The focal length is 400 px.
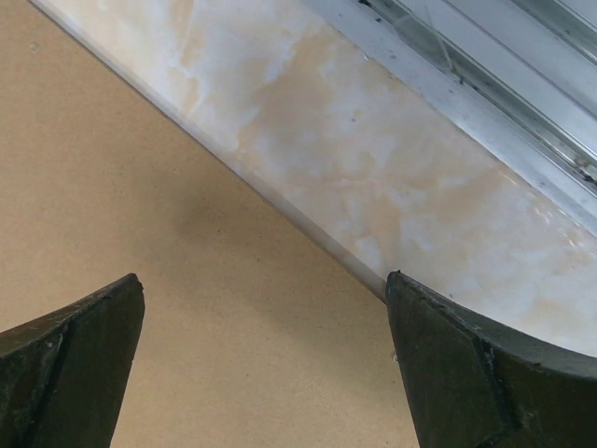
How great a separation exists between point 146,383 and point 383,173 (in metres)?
0.150

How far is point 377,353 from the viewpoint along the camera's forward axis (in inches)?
6.31

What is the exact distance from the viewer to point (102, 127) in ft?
0.546

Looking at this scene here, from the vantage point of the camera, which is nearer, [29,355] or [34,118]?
[29,355]

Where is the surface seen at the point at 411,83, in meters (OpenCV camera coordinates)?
(0.038, -0.047, 0.137)

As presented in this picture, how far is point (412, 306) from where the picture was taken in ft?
0.403

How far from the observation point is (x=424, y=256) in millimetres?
148

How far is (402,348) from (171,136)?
0.384 ft

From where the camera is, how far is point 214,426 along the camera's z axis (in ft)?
0.619

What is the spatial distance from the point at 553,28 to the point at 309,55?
0.093 m

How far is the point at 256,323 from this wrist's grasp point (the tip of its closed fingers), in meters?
0.031

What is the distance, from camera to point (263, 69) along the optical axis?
14.6 cm

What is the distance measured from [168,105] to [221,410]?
13.8cm

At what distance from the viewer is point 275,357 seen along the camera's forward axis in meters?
0.172

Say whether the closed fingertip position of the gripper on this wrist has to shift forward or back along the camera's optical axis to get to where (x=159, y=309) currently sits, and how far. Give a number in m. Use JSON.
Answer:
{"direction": "forward", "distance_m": 0.033}

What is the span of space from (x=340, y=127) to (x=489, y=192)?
55mm

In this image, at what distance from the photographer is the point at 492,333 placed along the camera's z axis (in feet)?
0.302

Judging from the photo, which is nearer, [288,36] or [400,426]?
[288,36]

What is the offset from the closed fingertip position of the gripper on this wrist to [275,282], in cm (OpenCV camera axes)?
(0.3, 0.2, 1.5)

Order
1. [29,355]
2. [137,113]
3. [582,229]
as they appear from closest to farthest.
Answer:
[29,355]
[582,229]
[137,113]

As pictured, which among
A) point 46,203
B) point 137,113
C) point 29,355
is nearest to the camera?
point 29,355

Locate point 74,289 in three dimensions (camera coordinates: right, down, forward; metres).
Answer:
(-0.110, 0.032, 0.190)

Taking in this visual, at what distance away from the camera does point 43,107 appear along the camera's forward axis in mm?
172

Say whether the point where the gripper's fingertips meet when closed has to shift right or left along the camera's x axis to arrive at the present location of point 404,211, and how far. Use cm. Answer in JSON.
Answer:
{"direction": "right", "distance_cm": 5.0}

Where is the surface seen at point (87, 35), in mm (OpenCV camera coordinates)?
(-87, -77, 159)

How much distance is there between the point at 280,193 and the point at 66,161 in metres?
0.101

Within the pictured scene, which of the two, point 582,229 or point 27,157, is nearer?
point 582,229
